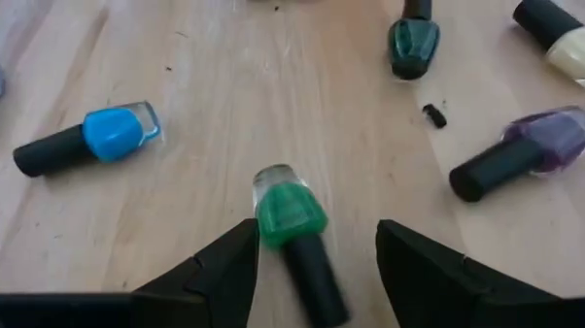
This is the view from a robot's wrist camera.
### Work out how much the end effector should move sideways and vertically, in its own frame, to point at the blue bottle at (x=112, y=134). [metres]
Left: 0.089m, up: 0.024m

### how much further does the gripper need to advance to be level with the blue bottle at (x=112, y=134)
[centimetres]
4.3cm

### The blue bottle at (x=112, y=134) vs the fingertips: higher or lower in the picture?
Higher

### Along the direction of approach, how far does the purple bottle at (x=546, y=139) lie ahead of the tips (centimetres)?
2.1cm

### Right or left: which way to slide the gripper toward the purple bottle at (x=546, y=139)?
Right

